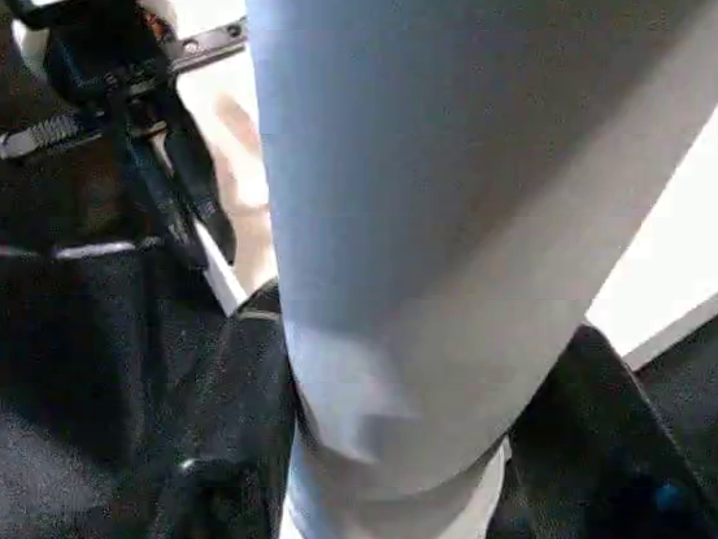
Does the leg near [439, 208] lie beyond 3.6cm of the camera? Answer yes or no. yes
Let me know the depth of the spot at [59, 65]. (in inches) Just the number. 8.0
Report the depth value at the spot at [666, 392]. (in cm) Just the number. 18.3
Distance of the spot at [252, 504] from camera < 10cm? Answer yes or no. yes
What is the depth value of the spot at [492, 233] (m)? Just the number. 0.049
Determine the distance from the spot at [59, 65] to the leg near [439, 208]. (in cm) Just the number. 21.6
